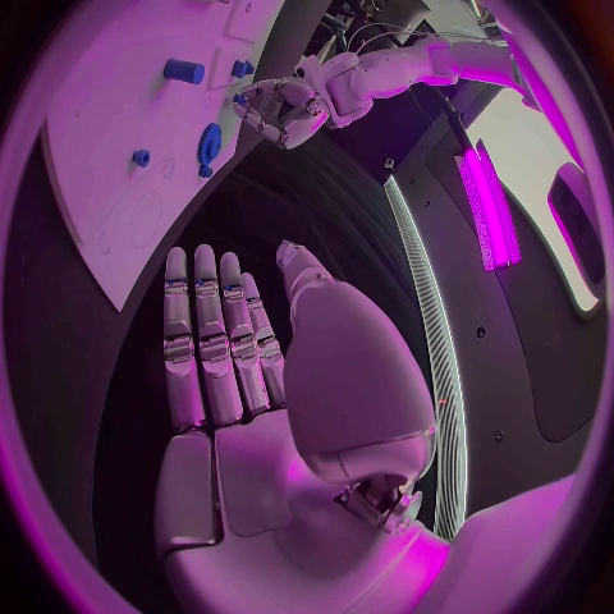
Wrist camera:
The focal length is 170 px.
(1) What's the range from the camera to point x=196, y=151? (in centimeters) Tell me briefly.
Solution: Looking through the camera, point x=196, y=151 is about 19.9 cm away.
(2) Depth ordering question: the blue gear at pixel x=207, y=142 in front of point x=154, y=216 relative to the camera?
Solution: no
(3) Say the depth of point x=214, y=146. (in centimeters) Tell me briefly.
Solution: The depth of point x=214, y=146 is 22.0 cm.
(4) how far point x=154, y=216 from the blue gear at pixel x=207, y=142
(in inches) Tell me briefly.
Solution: Straight-line distance, point x=154, y=216 to the blue gear at pixel x=207, y=142: 5.1 in.
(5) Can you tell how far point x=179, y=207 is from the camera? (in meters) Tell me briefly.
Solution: The distance between the lens and point x=179, y=207 is 0.232 m.
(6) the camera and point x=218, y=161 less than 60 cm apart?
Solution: yes
